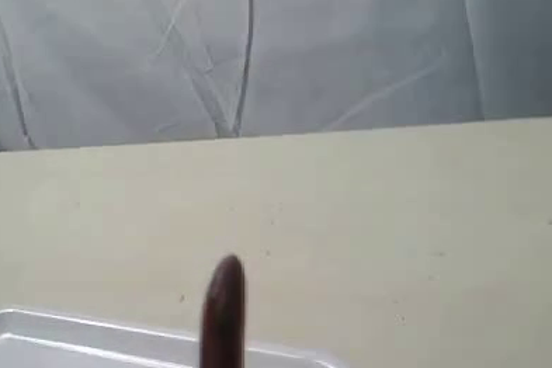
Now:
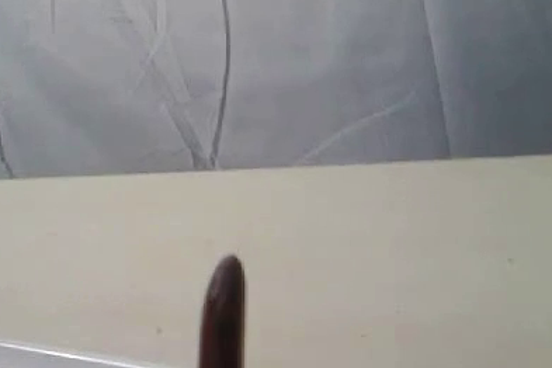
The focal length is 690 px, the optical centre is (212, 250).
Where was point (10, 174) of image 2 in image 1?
[32, 146]
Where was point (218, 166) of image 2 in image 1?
[241, 134]
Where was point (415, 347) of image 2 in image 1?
[447, 314]
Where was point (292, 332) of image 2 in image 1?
[319, 299]
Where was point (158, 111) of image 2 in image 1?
[180, 80]
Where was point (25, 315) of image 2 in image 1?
[47, 284]
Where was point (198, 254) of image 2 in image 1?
[221, 222]
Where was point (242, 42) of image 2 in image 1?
[266, 6]
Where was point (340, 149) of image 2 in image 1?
[368, 116]
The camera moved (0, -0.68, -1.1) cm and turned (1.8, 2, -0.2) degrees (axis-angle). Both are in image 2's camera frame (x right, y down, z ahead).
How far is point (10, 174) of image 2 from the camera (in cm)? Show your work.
Same point in image 1: (32, 146)
Lens distortion: small
Without the rotation = (32, 146) rotated by (-1.8, -2, 0.2) degrees = (7, 166)
Disparity in y = 166 - 174 = -8 px, too small to triangulate
Estimated depth ~ 86.6 cm
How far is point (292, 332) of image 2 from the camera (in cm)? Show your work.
Same point in image 1: (319, 299)
Lens distortion: small
Without the rotation = (319, 299) rotated by (-1.8, -2, 0.2) degrees = (295, 321)
Disparity in y = 321 - 332 = -11 px
Pixels from centre = 321 - 250 = 71 px
Depth = (focal length * move down - pixels from centre * move ahead) / disparity = (690 * (-0.68) - 71 * (-1.1)) / (-11) = (-469.2 - (-78.1)) / (-11) = -391.1 / (-11) = 35.6 cm
